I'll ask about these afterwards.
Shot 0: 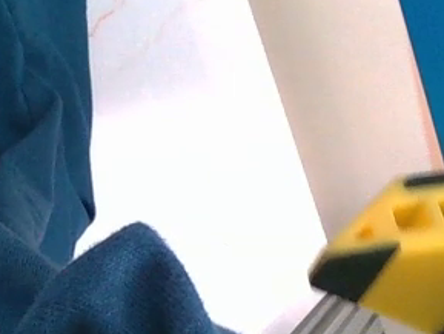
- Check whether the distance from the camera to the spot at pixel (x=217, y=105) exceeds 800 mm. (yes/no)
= no
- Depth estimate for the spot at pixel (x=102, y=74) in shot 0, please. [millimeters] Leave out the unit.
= 440
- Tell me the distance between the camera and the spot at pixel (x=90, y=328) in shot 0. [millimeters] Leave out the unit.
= 80
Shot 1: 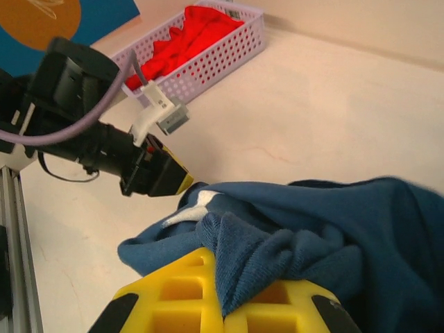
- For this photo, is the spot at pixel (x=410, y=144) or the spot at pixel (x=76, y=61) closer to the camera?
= spot at pixel (x=76, y=61)
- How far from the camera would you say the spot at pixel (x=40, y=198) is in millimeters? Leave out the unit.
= 551
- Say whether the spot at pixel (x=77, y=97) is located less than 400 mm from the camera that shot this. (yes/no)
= yes
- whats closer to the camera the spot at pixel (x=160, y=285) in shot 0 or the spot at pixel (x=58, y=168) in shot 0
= spot at pixel (x=160, y=285) in shot 0
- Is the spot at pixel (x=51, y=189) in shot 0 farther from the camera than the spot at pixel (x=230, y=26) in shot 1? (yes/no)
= no
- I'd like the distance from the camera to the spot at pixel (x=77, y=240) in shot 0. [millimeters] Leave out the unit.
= 357
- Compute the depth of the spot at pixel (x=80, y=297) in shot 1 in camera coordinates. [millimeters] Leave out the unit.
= 382
